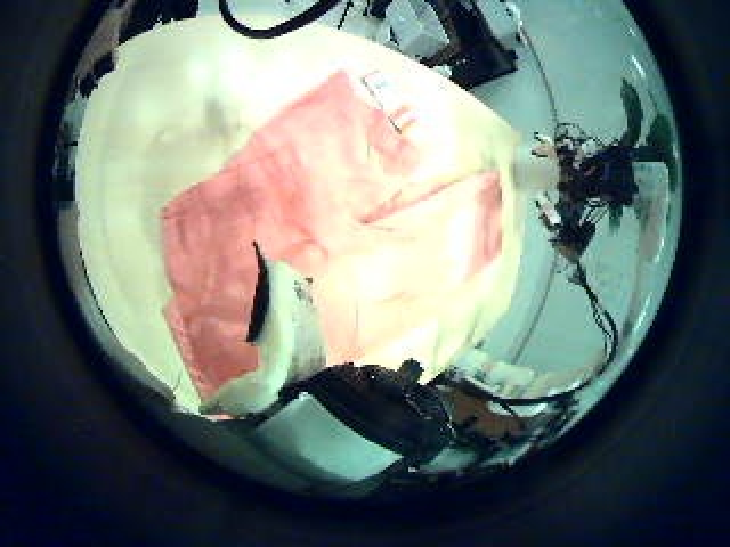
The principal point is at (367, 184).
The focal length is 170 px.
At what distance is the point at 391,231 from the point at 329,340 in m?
0.151

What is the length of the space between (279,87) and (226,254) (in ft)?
0.547

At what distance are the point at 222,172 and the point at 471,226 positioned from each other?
15.25 inches

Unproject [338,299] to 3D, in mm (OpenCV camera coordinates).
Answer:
(-30, 121, 159)

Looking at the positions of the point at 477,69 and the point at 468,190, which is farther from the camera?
the point at 477,69

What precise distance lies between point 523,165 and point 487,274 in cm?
36.1

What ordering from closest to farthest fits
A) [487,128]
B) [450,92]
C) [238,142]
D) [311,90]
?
1. [238,142]
2. [311,90]
3. [450,92]
4. [487,128]

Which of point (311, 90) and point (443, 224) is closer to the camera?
point (311, 90)

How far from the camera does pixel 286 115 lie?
0.508 feet

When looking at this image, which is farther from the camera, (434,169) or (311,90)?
(434,169)

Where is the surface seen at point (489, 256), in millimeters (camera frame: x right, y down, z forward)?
(304, 179, 355)

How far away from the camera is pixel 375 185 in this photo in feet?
0.629

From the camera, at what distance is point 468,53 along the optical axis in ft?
2.580

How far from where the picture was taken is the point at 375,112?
0.197 meters

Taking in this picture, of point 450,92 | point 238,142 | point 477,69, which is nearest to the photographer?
point 238,142

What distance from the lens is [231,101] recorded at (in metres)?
0.129

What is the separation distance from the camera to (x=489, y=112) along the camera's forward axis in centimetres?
37.4

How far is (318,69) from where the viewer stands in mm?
171

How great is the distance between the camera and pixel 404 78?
0.761ft

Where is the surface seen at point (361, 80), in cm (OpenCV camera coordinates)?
(-0.8, -13.1, 19.7)

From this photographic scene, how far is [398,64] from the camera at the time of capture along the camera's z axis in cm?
22.7

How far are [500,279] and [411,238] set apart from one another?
493 mm

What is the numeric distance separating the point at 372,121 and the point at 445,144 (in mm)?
145
